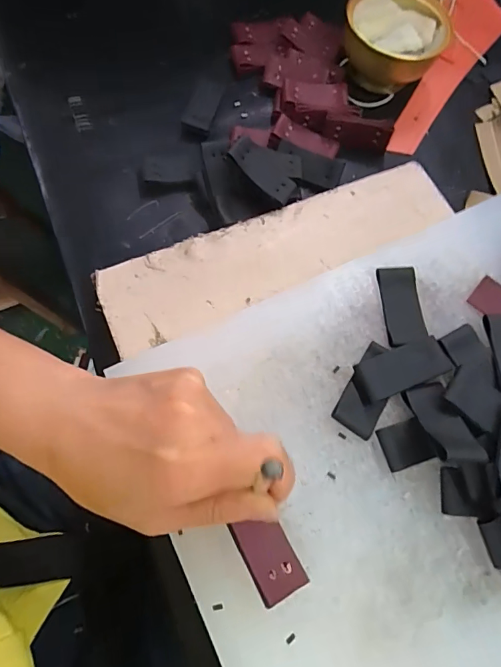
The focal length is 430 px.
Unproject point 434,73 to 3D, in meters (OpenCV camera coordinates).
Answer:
(0.197, -0.278, 0.458)

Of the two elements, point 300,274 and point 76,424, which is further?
point 300,274

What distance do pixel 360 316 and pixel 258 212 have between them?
0.401 feet

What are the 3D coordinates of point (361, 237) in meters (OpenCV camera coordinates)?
(0.090, -0.078, 0.349)

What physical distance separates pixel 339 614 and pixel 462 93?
0.488 meters

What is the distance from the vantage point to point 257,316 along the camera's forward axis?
30.2 cm

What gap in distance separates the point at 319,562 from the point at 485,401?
0.142 metres

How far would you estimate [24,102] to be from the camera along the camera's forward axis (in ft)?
1.333

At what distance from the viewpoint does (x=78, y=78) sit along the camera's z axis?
43.5 cm

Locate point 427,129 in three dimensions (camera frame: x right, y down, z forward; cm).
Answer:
(17.7, -20.4, 42.9)

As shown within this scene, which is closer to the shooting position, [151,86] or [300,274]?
[300,274]

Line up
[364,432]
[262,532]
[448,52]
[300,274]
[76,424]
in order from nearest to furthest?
[76,424]
[262,532]
[364,432]
[300,274]
[448,52]

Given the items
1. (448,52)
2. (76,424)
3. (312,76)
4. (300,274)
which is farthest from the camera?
(448,52)

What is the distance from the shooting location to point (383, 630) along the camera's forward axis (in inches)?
9.68

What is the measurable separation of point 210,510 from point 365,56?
1.380 ft

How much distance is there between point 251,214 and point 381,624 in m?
0.290

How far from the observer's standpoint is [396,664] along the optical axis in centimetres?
23.9

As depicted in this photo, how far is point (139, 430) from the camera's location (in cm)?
18.7

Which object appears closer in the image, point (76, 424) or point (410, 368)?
point (76, 424)

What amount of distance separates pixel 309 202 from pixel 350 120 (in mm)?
98

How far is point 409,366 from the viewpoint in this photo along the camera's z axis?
0.283 m

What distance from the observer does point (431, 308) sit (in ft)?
1.025

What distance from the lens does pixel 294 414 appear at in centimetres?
27.8
